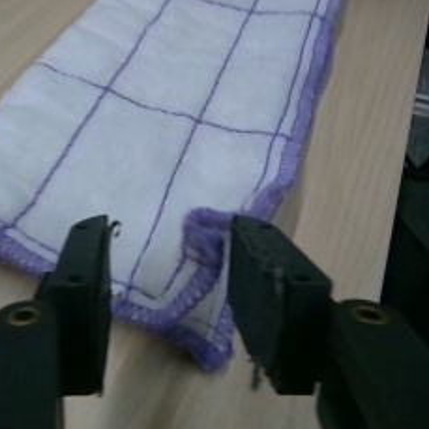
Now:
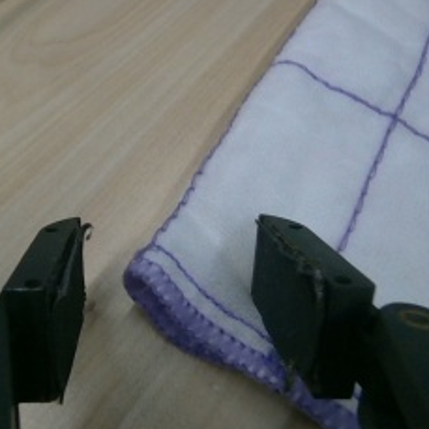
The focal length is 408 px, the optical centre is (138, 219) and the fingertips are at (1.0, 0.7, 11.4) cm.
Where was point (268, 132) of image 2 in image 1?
[19, 104]
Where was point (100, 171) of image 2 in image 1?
out of view
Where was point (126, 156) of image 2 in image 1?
out of view
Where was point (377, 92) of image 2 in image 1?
[96, 74]
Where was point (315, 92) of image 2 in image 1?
[54, 79]
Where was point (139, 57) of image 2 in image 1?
out of view
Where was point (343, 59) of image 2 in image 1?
[75, 57]
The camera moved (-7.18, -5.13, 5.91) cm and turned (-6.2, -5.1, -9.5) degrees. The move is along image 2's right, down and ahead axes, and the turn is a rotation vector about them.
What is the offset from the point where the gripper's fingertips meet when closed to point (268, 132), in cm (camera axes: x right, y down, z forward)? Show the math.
Same point in image 1: (19, 104)
Lens distortion: small
With the camera's turn undone = (19, 104) rotated by (6.2, 5.1, 9.5) degrees = (78, 42)
Disparity in x = 78 - 268 = -190 px
Pixels from centre = 78 - 138 = -60 px
Depth = (focal length * move right - pixels from centre * move ahead) / disparity = (408 * (-7.18) - (-60) * 5.91) / (-190) = (-2929.44 - (-354.6)) / (-190) = -2574.84 / (-190) = 13.6 cm
Right of the camera = (x - centre x) * depth / focal length = (268 - 138) * 13.6 / 408 = 4.3 cm
Down from the camera = (y - centre y) * depth / focal length = (132 - 219) * 13.6 / 408 = -2.9 cm
Offset = (right, down, depth) - fingertips = (4.3, -2.9, 13.6) - (1.0, 0.7, 11.4) = (3.3, -3.6, 2.2) cm
Between the fingers? no
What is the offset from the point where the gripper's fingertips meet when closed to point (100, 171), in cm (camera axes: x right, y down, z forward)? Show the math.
Same point in image 1: out of view, so can't triangulate
Depth by eye: about 13.7 cm
Right of the camera = (x - centre x) * depth / focal length = (100 - 138) * 13.7 / 408 = -1.3 cm
Down from the camera = (y - centre y) * depth / focal length = (171 - 219) * 13.7 / 408 = -1.6 cm
Offset = (right, down, depth) - fingertips = (-1.3, -1.6, 13.7) - (1.0, 0.7, 11.4) = (-2.3, -2.3, 2.3) cm
Between the fingers? no
